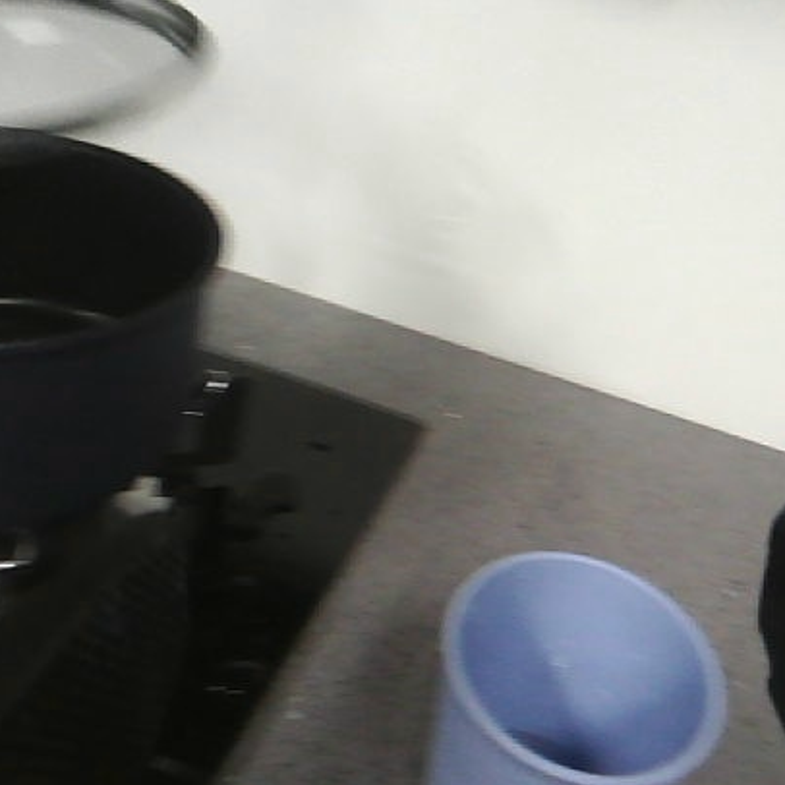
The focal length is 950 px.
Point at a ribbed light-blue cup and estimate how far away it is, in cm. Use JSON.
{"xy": [582, 695], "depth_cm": 32.8}
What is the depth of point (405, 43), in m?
0.543
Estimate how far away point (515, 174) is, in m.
0.563
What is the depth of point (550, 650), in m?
0.329
